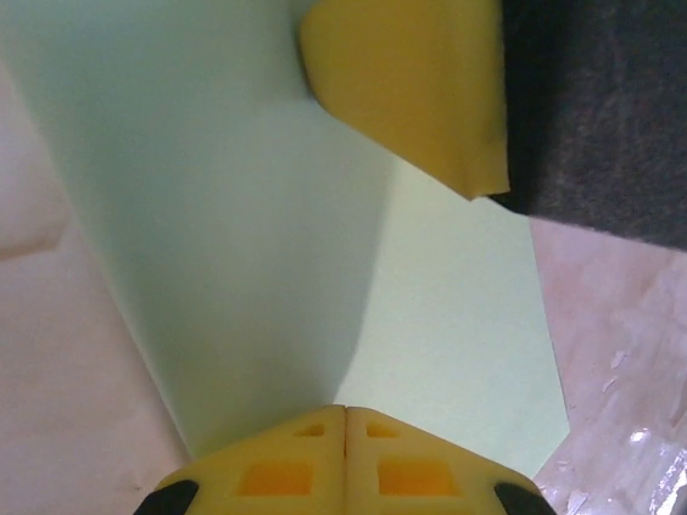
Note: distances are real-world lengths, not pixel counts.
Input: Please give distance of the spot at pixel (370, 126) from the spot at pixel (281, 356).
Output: Approximately 4.4 centimetres.
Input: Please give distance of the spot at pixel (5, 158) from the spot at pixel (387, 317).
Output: Approximately 7.2 centimetres.
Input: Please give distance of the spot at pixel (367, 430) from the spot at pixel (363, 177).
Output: Approximately 4.6 centimetres.
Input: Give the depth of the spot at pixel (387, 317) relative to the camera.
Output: Approximately 10.2 centimetres.
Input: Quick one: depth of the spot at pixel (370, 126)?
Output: Approximately 7.1 centimetres.
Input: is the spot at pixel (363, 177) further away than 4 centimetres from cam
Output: Yes.
